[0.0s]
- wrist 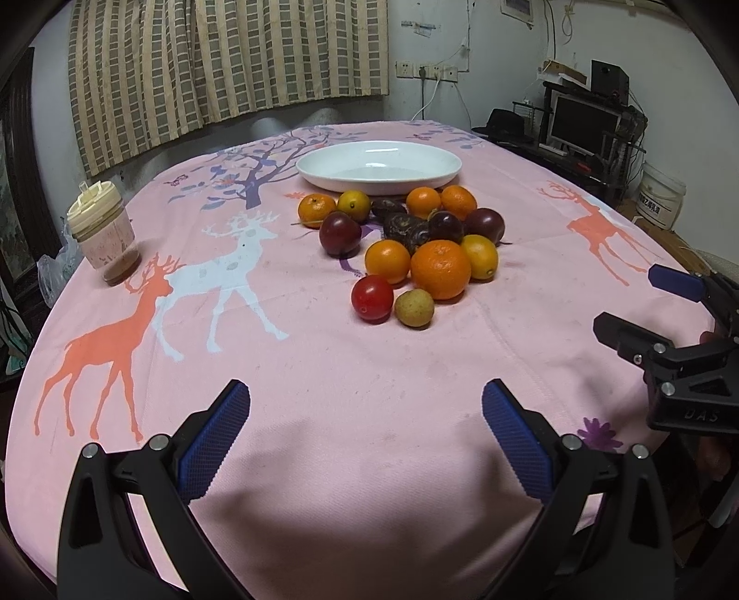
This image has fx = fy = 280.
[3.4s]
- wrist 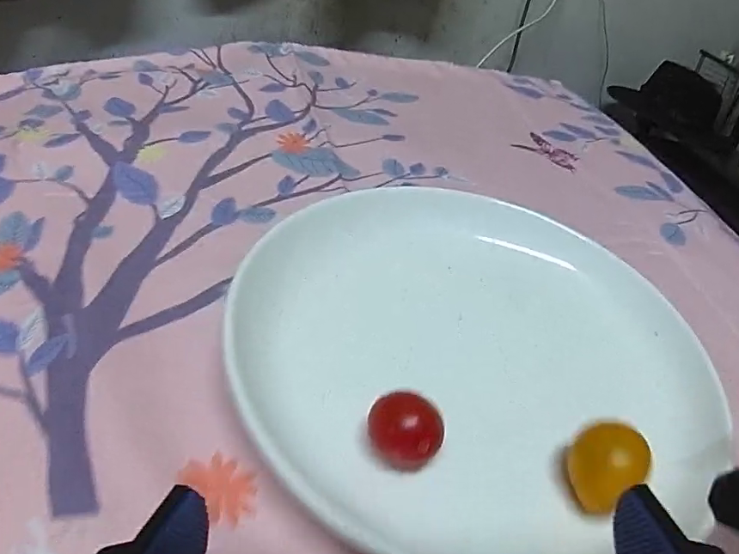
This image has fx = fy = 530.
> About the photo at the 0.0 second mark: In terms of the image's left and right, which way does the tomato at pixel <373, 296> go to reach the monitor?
right
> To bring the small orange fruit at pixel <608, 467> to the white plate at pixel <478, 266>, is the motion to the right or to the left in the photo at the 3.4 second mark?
left
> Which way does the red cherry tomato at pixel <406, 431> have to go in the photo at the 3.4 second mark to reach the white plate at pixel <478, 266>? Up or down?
up
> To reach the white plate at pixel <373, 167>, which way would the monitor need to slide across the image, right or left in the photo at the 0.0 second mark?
left
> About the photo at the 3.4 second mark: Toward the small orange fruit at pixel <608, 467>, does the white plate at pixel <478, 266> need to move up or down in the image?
down
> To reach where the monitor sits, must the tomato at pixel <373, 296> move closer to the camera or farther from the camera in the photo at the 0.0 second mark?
farther
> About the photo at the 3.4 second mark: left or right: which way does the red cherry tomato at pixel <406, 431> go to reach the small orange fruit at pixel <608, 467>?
right
